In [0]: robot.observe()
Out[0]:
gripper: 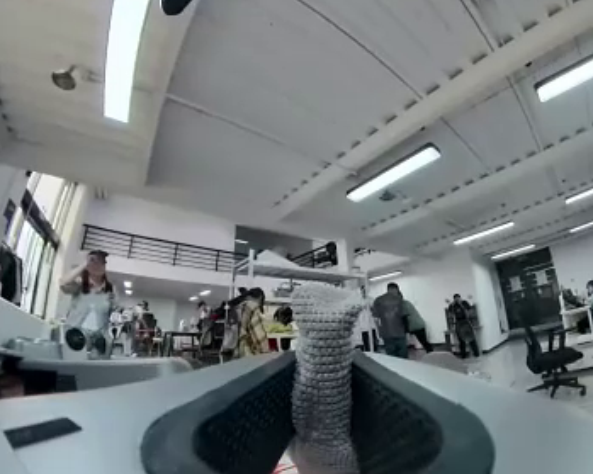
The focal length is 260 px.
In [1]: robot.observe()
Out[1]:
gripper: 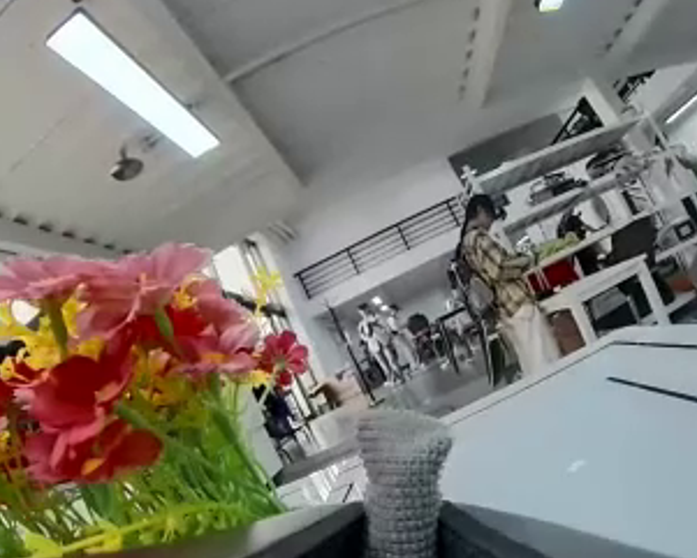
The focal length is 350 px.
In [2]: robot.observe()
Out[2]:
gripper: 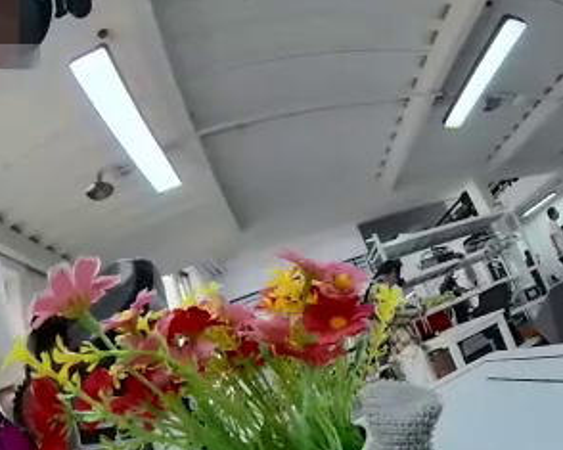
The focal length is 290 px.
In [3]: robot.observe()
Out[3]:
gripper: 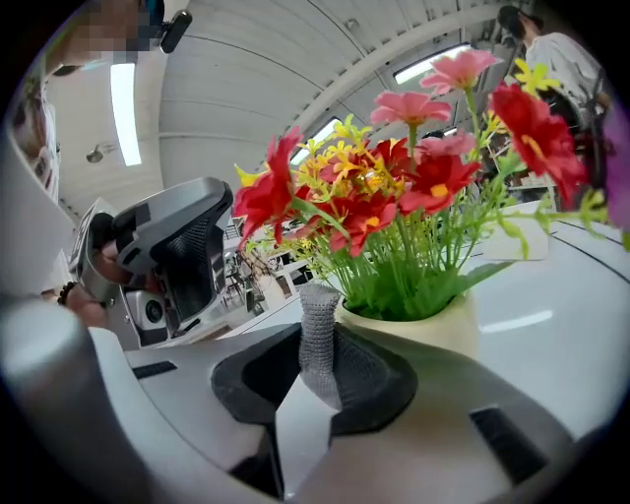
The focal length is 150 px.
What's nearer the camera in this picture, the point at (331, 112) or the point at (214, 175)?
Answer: the point at (331, 112)
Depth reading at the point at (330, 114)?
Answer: 6.8 ft
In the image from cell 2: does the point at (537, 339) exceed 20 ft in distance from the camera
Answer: no
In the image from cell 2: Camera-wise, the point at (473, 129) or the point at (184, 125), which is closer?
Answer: the point at (184, 125)
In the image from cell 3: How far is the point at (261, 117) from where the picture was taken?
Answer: 5.5 ft
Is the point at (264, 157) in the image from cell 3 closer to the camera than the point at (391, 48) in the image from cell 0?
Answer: no
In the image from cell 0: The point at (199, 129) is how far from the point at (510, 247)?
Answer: 19.7 ft
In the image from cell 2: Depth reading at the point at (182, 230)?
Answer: 12.2 ft
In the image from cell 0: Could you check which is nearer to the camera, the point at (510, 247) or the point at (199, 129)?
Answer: the point at (199, 129)
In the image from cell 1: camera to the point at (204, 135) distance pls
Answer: 7.0 ft
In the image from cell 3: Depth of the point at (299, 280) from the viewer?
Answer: 9.3 ft
